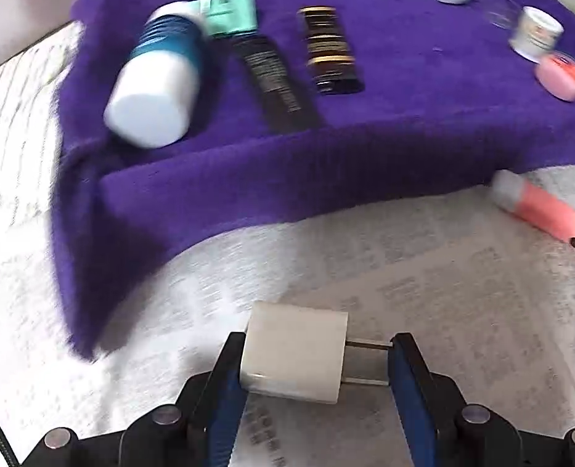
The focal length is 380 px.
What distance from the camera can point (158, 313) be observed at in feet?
0.43

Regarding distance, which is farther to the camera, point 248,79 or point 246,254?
point 248,79

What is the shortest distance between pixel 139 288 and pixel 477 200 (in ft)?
0.48

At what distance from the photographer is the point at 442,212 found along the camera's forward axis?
0.15 meters

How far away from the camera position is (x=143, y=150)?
15.9 cm

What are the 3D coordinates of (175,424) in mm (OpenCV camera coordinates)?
(-25, 41, 73)

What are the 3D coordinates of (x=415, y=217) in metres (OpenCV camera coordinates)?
(0.052, -0.007, 0.148)

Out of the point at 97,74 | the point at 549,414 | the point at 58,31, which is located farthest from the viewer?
the point at 58,31

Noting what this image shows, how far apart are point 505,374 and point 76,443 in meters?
0.14

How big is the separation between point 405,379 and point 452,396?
16 millimetres

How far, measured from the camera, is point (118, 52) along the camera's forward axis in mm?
179

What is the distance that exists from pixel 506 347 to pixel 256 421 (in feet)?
0.31

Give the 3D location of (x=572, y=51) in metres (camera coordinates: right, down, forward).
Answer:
(0.206, -0.139, 0.197)

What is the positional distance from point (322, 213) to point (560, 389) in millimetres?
121

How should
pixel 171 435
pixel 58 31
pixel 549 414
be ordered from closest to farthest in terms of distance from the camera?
1. pixel 171 435
2. pixel 549 414
3. pixel 58 31

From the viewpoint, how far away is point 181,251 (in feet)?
0.47

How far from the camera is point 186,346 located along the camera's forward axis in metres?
0.13

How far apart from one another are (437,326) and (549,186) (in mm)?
100

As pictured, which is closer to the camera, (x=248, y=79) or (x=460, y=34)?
(x=248, y=79)

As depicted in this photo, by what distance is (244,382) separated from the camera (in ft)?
0.33

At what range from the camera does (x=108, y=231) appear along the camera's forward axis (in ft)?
0.38

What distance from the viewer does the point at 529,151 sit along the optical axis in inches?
5.63

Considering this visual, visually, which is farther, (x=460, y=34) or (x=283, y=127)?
(x=460, y=34)
